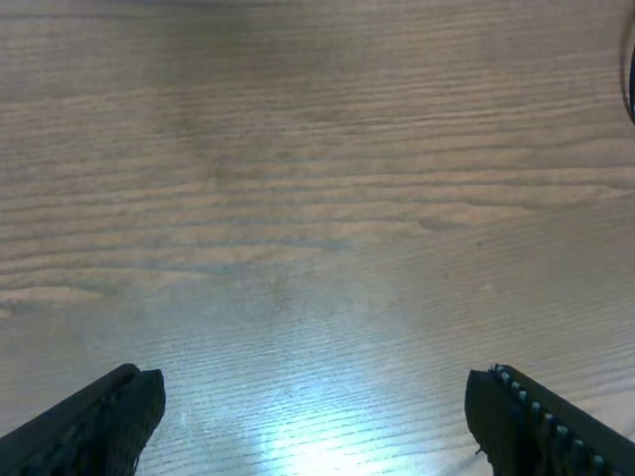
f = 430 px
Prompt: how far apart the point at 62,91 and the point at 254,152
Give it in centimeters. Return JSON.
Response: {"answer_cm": 13.8}

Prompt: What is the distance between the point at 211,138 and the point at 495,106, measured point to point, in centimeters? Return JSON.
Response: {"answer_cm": 23.2}

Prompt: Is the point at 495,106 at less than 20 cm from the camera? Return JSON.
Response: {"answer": false}

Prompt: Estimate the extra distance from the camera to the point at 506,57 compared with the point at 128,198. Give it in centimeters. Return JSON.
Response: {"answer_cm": 5.3}

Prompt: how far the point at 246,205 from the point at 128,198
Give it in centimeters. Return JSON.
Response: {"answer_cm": 8.3}

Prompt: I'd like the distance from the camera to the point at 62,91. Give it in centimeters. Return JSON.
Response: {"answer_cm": 29.7}

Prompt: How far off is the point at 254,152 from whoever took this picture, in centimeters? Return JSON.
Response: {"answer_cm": 32.0}

